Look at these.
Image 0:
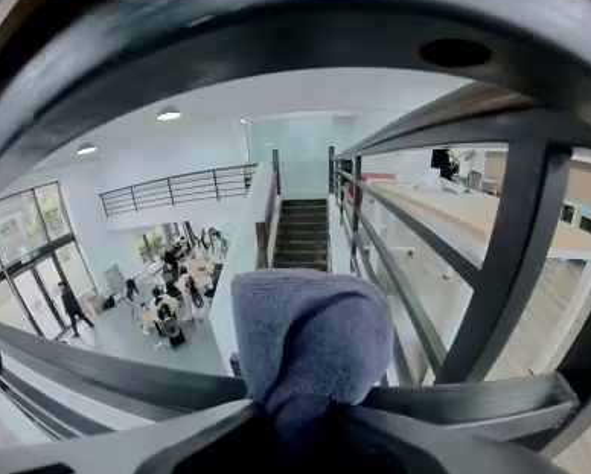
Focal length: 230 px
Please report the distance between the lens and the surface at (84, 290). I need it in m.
approx. 6.22 meters
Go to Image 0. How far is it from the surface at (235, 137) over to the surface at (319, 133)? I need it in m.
approx. 2.71 meters
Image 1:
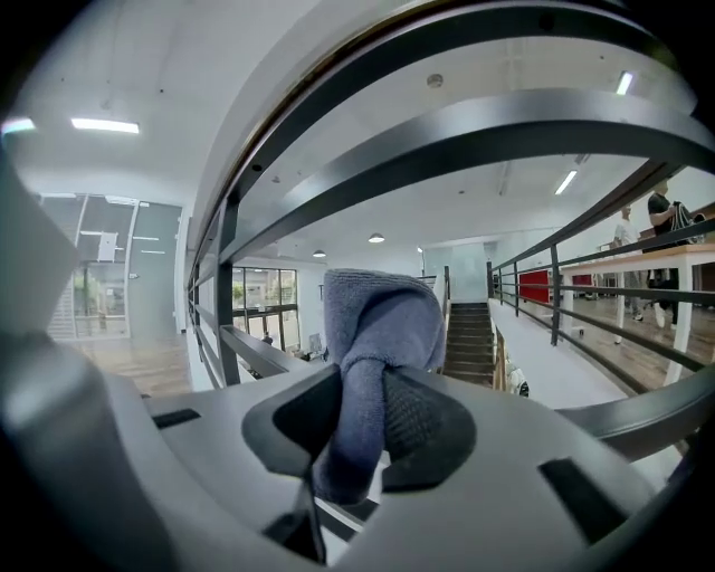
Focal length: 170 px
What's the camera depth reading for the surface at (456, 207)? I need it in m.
approx. 5.25 meters
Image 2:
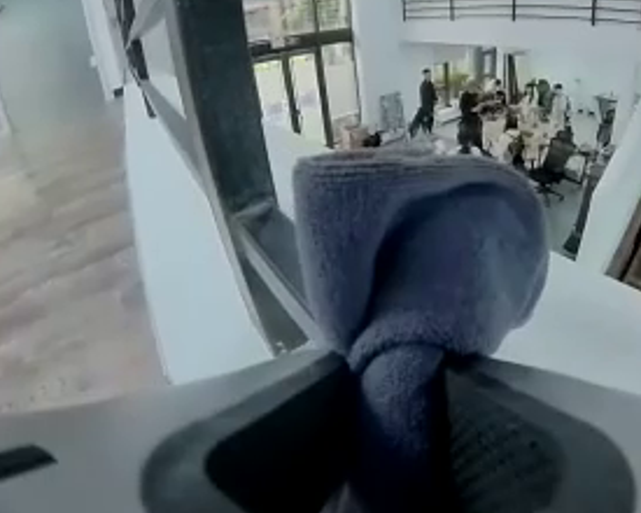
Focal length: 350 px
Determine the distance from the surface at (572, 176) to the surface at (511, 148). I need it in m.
approx. 1.59 meters
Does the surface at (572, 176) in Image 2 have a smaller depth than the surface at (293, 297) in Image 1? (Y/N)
Y
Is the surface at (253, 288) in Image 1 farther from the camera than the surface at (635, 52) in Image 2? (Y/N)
Y
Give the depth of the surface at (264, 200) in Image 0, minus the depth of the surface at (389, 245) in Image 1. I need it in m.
-1.91 meters
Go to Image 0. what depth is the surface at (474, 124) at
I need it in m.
approx. 0.29 meters
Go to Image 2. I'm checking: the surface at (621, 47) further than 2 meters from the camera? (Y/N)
Y
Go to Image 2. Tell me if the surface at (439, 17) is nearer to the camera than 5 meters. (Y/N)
N
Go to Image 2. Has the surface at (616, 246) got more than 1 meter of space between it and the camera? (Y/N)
Y
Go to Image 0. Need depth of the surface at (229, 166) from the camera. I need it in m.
approx. 6.64 meters
